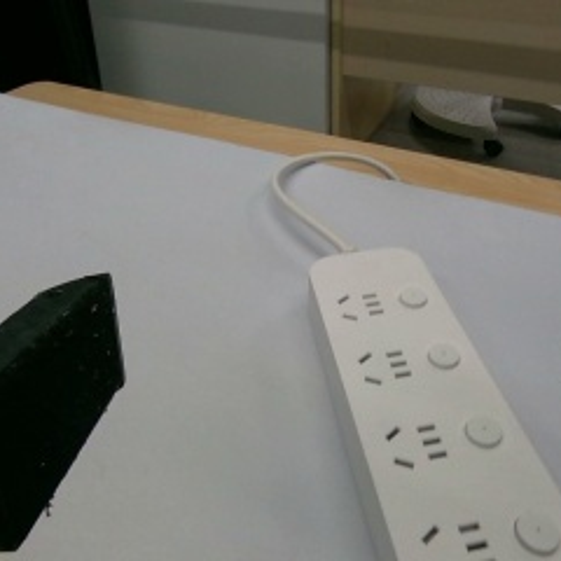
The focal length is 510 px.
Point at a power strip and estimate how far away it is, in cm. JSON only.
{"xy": [461, 501], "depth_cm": 18.6}
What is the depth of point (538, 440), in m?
0.239
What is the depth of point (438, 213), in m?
0.388
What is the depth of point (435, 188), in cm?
45.9
